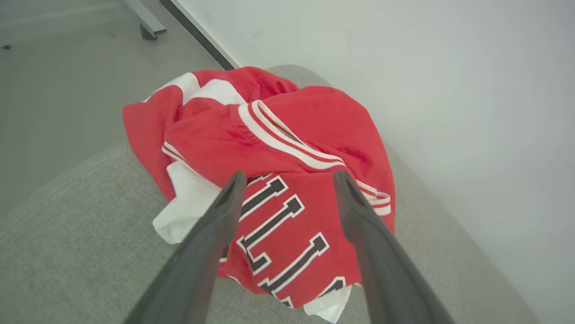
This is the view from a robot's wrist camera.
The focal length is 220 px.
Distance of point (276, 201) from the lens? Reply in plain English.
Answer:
Approximately 16.1 centimetres.
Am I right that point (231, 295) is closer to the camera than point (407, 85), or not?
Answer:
Yes.
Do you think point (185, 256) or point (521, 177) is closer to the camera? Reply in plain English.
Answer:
Point (185, 256) is nearer.
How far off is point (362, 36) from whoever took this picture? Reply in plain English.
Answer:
The camera is 44.4 centimetres from point (362, 36).
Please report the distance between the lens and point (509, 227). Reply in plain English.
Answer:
The camera is 52.3 centimetres from point (509, 227).
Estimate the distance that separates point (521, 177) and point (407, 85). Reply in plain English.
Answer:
Just about 32.5 centimetres.
